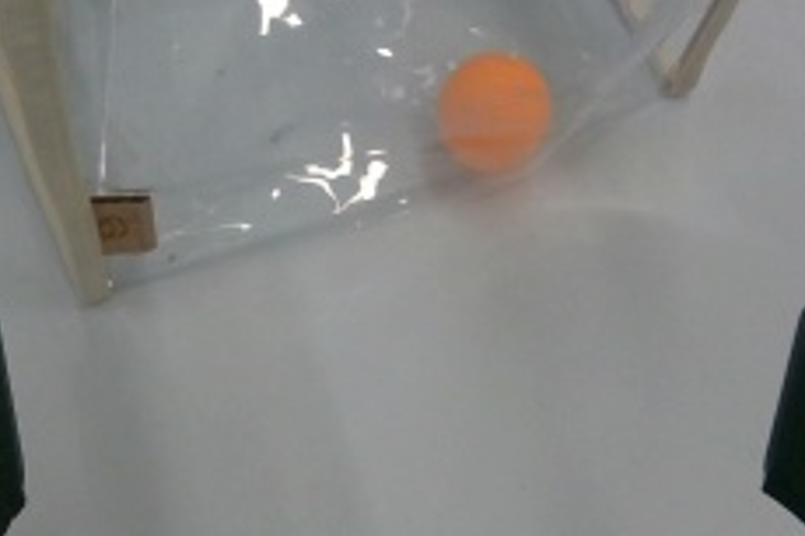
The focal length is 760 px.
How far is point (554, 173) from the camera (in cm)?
29.1
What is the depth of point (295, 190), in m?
0.285
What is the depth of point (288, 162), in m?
0.288
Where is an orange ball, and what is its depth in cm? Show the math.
Location: (495, 92)
Edge pixels: (495, 54), (495, 173)
Apparent span = 173 - 54 = 119 px
Actual span: about 4.4 cm
Distance from the camera = focal length * actual span / apparent span = 760 * 4.4 / 119 = 28.1 cm
